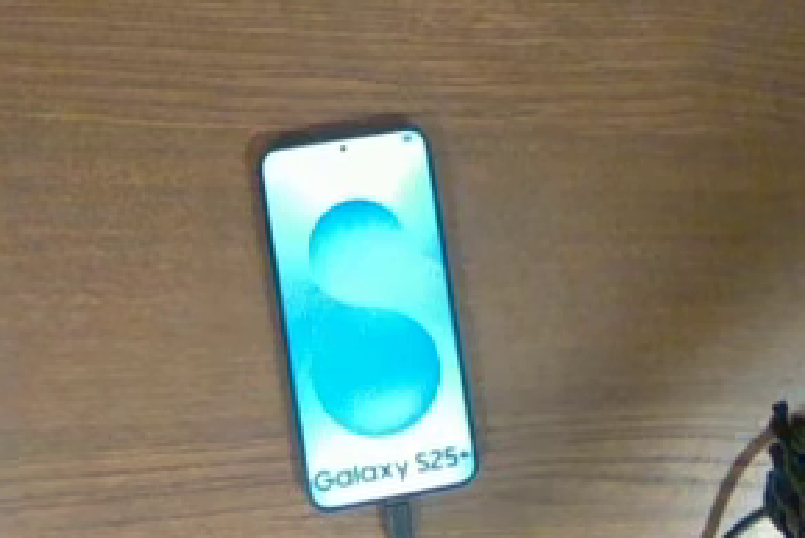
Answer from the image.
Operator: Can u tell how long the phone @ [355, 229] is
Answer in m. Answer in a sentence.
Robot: Lengthwise, the phone @ [355, 229] comes in at around 0.158 meters.
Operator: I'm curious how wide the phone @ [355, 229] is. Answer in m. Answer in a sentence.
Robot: A gripper closing on the phone @ [355, 229] needs an opening of about 0.074 meters.
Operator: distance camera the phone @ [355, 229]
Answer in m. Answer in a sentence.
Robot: The z-distance from the camera to the phone @ [355, 229] is 0.393 meters.
